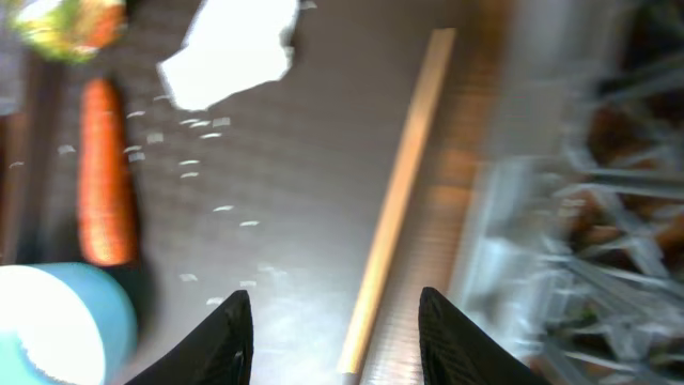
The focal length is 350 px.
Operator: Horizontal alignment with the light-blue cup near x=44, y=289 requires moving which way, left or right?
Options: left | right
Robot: left
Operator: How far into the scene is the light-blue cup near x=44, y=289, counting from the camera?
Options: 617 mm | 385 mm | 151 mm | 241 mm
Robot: 241 mm
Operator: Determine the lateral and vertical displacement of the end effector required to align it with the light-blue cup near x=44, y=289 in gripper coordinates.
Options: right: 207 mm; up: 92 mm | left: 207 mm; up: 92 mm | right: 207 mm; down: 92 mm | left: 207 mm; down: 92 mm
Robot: left: 207 mm; down: 92 mm
